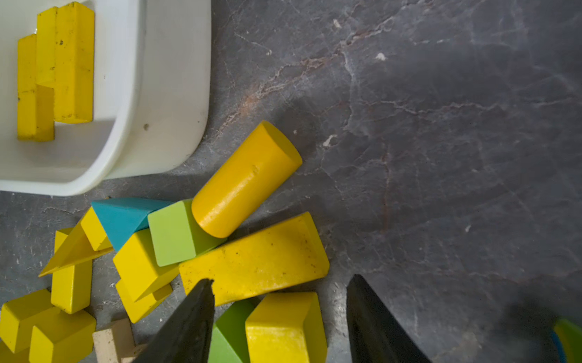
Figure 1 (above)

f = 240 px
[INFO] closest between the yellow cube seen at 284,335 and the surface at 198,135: yellow cube seen at 284,335
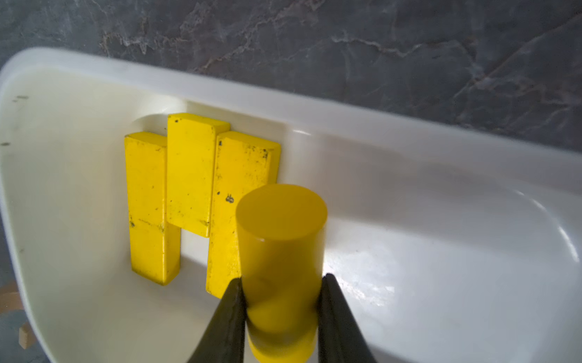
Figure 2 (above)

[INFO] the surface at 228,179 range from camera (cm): 11.5
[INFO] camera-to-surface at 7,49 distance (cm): 16.5
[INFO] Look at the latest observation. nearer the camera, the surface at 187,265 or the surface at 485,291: surface at 485,291
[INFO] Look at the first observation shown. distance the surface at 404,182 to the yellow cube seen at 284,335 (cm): 8.7
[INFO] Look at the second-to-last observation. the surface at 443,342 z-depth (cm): 11.8
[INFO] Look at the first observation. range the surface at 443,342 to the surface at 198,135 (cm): 16.4
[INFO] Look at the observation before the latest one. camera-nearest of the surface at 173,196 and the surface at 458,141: surface at 458,141
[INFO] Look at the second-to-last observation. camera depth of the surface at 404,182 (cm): 11.9
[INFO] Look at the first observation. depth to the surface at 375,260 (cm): 12.6
